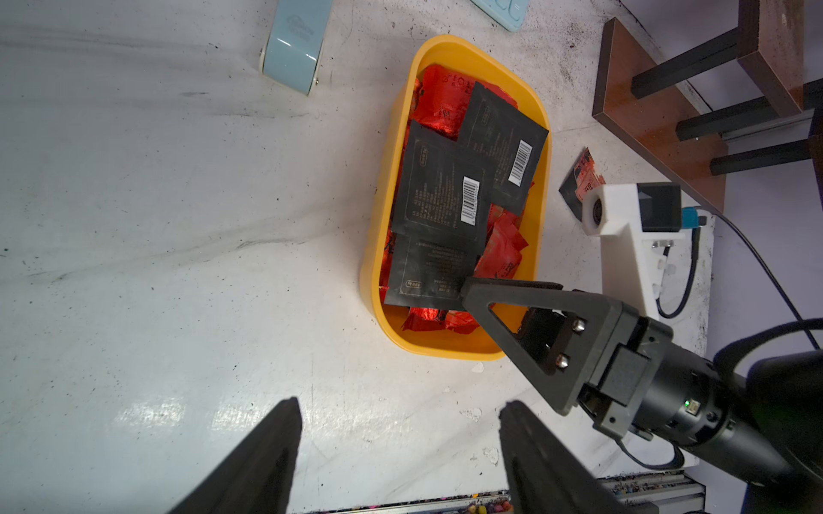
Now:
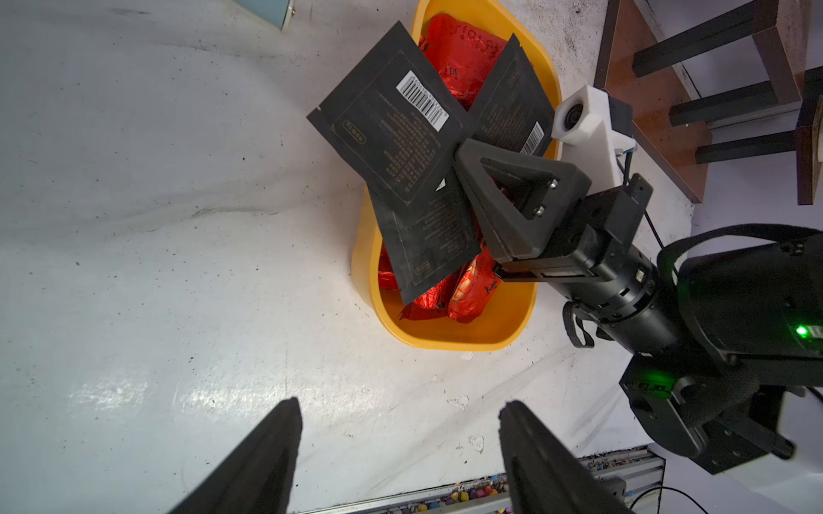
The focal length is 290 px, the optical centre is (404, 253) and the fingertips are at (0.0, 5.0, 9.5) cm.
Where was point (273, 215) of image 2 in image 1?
[301, 244]
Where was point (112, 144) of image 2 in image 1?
[179, 194]
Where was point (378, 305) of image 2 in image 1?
[380, 316]
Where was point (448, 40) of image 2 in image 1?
[440, 87]
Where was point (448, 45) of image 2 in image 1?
[441, 91]
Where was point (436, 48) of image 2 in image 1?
[430, 94]
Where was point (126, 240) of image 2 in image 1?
[188, 268]
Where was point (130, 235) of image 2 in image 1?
[190, 265]
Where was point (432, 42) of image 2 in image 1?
[427, 88]
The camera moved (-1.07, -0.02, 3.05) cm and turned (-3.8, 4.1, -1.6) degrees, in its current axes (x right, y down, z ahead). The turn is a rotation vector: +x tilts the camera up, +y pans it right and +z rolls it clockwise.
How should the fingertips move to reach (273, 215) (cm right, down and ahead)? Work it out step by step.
Match in image 1: (301, 244)
Lens distortion: small
Without the rotation = (301, 244) rotated by (3.8, -4.1, 1.6) degrees = (277, 221)
Disparity in y = 221 − 215 = 6 px, too small to triangulate
Depth ≈ 20.4 cm
Right of the camera ≈ -9.3 cm
Down from the camera ≈ -2.5 cm
From the fingertips = (right, down, depth) − fingertips = (-9.3, -2.5, 20.4) − (0.0, 5.0, 9.5) = (-9.3, -7.5, 10.9) cm
If I closed now, would that point be between the fingertips? no
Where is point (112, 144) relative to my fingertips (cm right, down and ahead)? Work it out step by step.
Match in image 1: (179, 194)
Lens distortion: small
Without the rotation = (179, 194) rotated by (3.8, -4.1, 1.6) degrees = (142, 162)
Disparity in x = 142 − 112 = 30 px
Pixels from centre = 142 − 404 = -262 px
Depth = (focal length × move right − pixels from centre × move ahead) ÷ disparity = (290 × (-1.07) − (-262) × 3.05) ÷ 30 = (-310.3 − (-799.1)) ÷ 30 = 488.8 ÷ 30 = 16.3 cm
Right of the camera ≈ -16.5 cm
Down from the camera ≈ -5.8 cm
From the fingertips = (right, down, depth) − fingertips = (-16.5, -5.8, 16.3) − (0.0, 5.0, 9.5) = (-16.5, -10.8, 6.8) cm
If I closed now, would that point be between the fingertips? no
